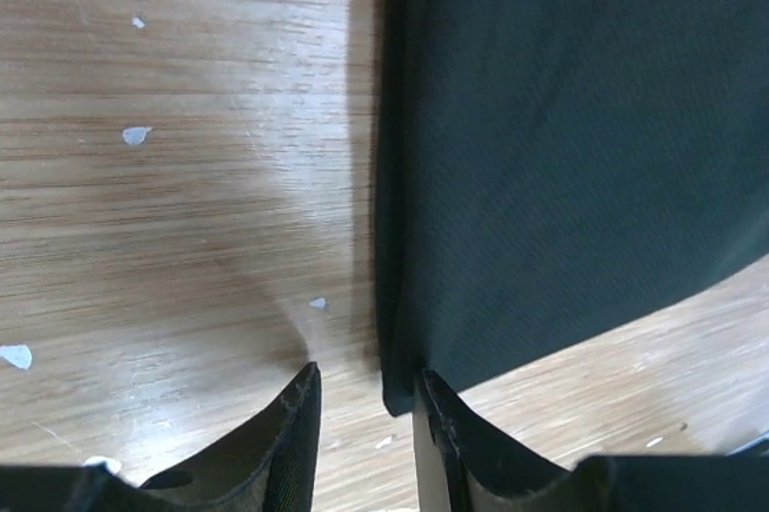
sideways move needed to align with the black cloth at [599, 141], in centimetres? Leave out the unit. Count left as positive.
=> -6.8
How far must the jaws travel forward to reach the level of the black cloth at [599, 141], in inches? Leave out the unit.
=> 2.2
